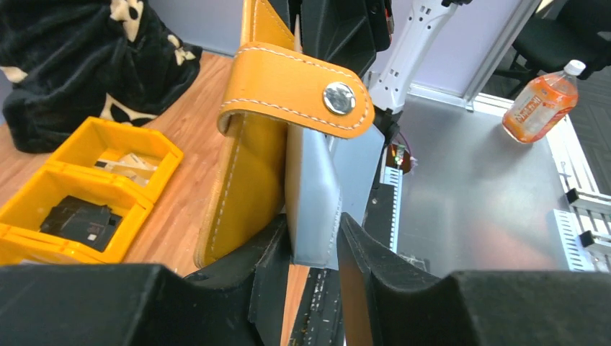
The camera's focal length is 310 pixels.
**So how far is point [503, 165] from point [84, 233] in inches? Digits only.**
34.2

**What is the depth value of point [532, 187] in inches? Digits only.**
27.7

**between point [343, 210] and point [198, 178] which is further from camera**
point [198, 178]

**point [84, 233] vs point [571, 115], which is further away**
point [571, 115]

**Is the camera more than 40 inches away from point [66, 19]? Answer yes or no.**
no

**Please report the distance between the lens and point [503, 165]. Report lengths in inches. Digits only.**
28.9

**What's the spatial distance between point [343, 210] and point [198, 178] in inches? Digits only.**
19.8

